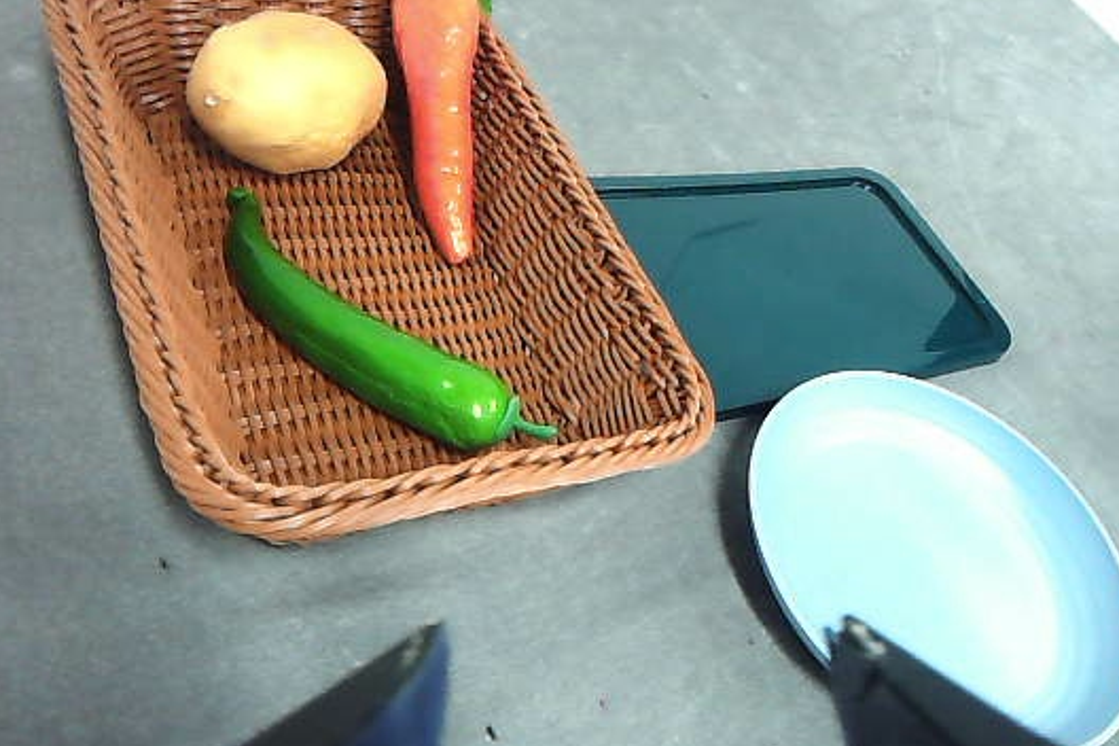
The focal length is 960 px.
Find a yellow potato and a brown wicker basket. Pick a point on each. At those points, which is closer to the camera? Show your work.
Yellow potato: at (289, 92), depth ≈ 39.0 cm
Brown wicker basket: at (151, 361), depth ≈ 29.4 cm
Depths: 29.4 < 39.0
Closer to the camera: brown wicker basket
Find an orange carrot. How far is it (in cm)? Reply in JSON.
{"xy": [437, 107], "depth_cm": 43.5}
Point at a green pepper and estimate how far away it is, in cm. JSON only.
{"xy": [374, 350], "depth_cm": 35.6}
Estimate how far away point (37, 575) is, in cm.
30.5
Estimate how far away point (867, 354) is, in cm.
52.7
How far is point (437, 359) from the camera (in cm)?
35.9
